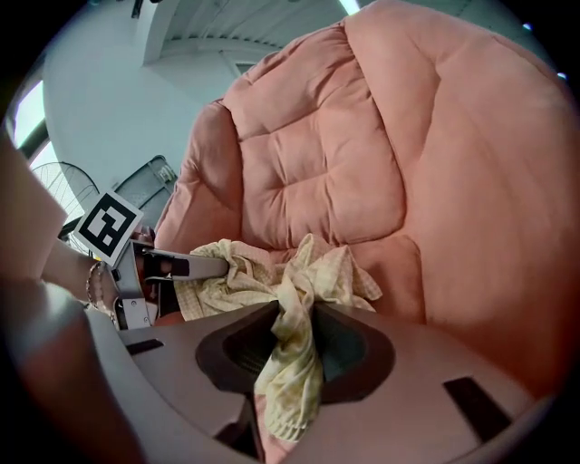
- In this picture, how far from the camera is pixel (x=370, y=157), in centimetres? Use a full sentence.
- The z-distance from the camera to pixel (x=370, y=157) is 17.8 cm.
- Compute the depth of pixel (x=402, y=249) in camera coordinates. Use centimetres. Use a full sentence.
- In this image, the depth of pixel (x=402, y=249) is roughly 15.4 cm.
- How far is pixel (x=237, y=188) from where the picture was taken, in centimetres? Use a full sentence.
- Seen from the camera, pixel (x=237, y=188) lies at a depth of 33.7 cm.
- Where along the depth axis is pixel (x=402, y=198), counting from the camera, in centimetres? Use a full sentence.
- Along the camera's viewing axis, pixel (x=402, y=198) is 16.0 cm out.
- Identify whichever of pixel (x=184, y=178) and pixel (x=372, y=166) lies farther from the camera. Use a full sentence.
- Looking at pixel (x=184, y=178) and pixel (x=372, y=166), the one further back is pixel (x=184, y=178).
